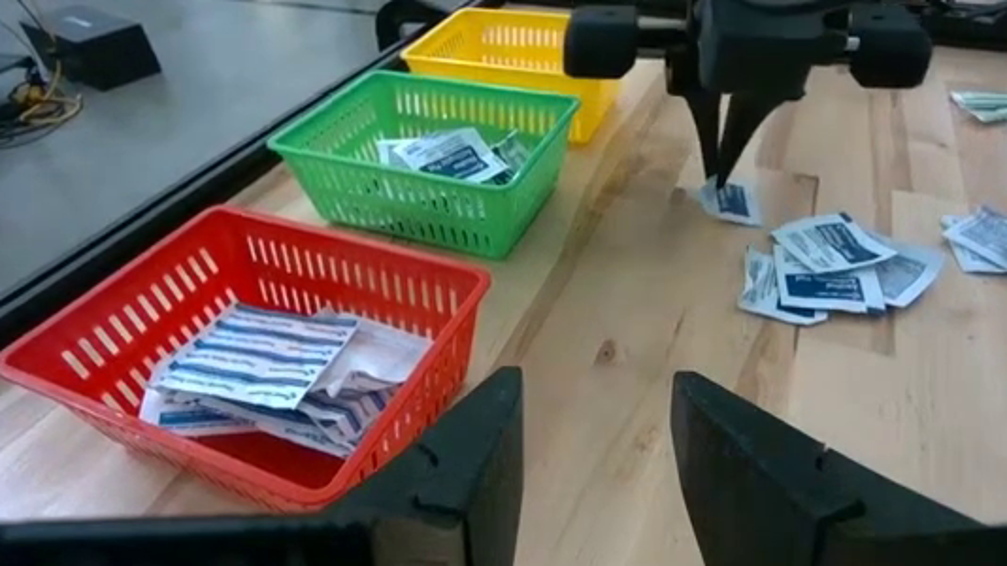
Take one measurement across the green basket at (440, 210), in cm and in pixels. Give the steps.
True size ≈ 16.1 cm
Opposite edges: (275, 134), (554, 181)
Size in the image = sqrt((554 - 275)^2 + (181 - 134)^2) = 283 px
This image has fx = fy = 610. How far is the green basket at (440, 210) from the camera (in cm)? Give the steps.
Depth = focal length * true size / size in the image = 610 * 16.1 / 283 = 34.7 cm
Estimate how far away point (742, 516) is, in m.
0.078
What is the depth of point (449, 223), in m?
0.332
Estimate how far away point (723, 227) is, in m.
0.363
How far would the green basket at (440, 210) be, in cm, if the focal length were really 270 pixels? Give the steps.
Depth = focal length * true size / size in the image = 270 * 16.1 / 283 = 15.4 cm
